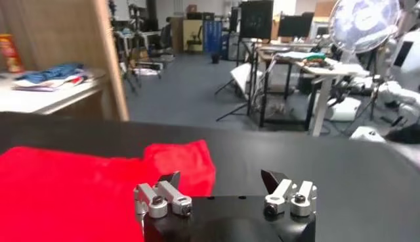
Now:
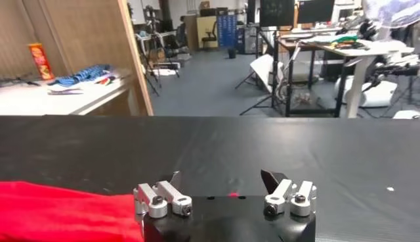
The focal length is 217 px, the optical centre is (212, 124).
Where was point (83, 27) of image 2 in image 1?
[59, 23]
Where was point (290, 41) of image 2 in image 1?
[268, 53]
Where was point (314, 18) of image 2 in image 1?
[293, 32]
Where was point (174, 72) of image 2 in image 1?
[156, 73]
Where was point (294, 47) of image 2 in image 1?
[270, 60]
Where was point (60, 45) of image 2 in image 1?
[32, 38]
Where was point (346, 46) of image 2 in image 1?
[314, 64]
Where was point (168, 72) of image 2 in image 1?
[149, 72]
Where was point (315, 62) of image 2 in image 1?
[292, 75]
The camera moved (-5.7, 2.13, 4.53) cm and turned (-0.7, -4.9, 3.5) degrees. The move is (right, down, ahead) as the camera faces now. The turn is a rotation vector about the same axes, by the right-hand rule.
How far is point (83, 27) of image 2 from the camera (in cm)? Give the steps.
In image 1: (59, 23)
Lens distortion: small
Corrected for the turn = (59, 23) rotated by (0.7, 4.9, -3.5) degrees = (79, 34)
Parallax in y = 34 - 27 = 7 px, too small to triangulate
Depth ≈ 134.1 cm
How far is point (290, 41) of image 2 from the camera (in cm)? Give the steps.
In image 1: (268, 53)
Lens distortion: small
Corrected for the turn = (268, 53) rotated by (0.7, 4.9, -3.5) degrees = (284, 44)
Parallax in x = 284 - 290 = -6 px, too small to triangulate
Depth ≈ 219.3 cm
